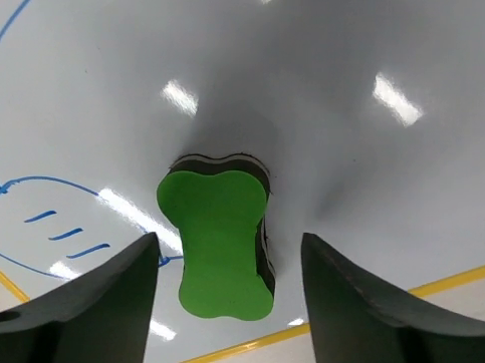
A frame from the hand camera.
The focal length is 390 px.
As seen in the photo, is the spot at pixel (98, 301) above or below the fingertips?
Below
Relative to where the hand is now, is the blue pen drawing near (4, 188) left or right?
Left
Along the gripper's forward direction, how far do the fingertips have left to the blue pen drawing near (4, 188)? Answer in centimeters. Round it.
3 centimeters
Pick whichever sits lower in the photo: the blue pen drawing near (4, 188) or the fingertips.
The fingertips
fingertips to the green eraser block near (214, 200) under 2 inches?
Yep
